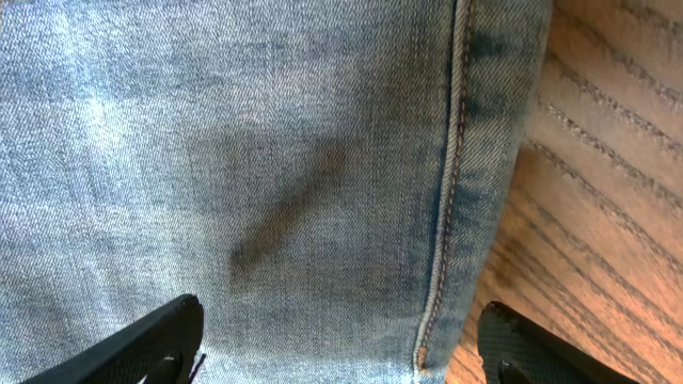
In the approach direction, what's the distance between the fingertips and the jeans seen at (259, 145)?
0.019 m
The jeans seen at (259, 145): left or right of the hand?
Left
